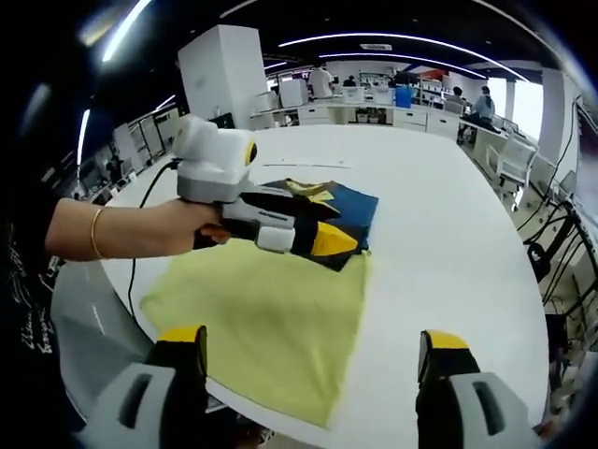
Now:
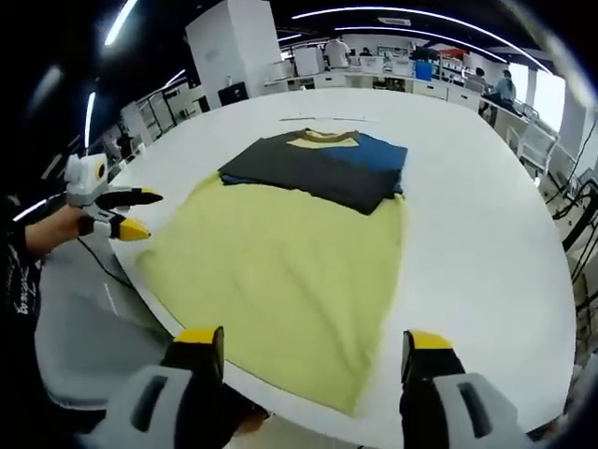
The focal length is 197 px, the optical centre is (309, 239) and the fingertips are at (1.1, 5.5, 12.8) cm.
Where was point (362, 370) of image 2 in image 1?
[331, 393]
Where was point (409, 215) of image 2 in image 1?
[374, 268]
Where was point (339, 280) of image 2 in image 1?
[312, 325]
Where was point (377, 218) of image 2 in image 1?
[345, 274]
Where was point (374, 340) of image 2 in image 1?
[341, 369]
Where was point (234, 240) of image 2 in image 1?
[224, 292]
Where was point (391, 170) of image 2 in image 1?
[360, 227]
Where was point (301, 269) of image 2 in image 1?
[280, 317]
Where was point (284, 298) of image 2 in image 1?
[266, 338]
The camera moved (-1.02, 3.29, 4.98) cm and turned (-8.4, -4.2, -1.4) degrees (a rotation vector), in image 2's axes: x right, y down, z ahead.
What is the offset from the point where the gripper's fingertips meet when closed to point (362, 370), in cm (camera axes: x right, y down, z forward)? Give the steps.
In image 1: (331, 393)
Lens distortion: too large to triangulate
Estimated depth ≈ 12.3 cm
Right of the camera ≈ 4.1 cm
Down from the camera ≈ 10.1 cm
From the fingertips = (right, down, depth) − fingertips = (4.1, 10.1, 12.3) − (1.1, 5.5, 12.8) = (3.0, 4.6, -0.5) cm
Is that point where the fingertips would close? no
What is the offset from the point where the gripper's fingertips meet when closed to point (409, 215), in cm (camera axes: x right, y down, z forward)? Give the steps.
In image 1: (374, 268)
Lens distortion: too large to triangulate
Estimated depth ≈ 21.2 cm
Right of the camera ≈ 12.0 cm
Down from the camera ≈ -2.8 cm
From the fingertips = (right, down, depth) − fingertips = (12.0, -2.8, 21.2) − (1.1, 5.5, 12.8) = (10.9, -8.3, 8.4) cm
Is that point where the fingertips would close? no
